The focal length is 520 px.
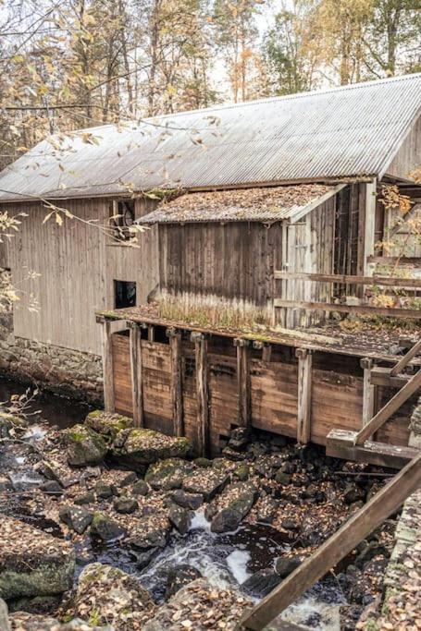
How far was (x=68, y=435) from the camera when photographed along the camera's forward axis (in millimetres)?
11703

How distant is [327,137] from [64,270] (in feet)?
28.5

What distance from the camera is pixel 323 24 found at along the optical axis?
21.7 metres

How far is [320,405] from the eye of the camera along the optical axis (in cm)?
938

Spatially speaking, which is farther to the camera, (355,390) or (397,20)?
(397,20)

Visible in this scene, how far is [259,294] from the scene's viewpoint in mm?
10109

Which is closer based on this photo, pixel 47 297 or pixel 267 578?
pixel 267 578

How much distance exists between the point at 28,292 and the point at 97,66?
10826 millimetres

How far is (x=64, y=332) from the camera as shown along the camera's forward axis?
16.3 meters

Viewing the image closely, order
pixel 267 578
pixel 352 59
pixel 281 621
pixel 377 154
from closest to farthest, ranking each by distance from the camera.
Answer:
pixel 281 621 → pixel 267 578 → pixel 377 154 → pixel 352 59

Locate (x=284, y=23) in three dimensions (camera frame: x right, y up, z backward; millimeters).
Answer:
(3298, 13027, -23062)

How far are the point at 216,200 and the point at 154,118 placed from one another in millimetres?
6526

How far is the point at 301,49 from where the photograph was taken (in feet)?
74.8

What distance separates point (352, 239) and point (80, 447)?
7456 millimetres

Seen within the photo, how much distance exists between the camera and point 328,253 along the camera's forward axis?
11.0 metres

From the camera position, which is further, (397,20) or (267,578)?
(397,20)

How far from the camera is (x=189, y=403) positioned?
1125cm

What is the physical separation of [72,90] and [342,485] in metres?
7.39

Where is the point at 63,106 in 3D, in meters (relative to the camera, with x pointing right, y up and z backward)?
(-1.23, 1.75, -4.32)

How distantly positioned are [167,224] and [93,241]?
4429mm

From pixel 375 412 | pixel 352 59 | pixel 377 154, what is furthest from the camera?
pixel 352 59

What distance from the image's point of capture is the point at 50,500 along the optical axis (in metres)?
9.92

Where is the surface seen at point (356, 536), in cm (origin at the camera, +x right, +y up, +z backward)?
(81, -123, -288)
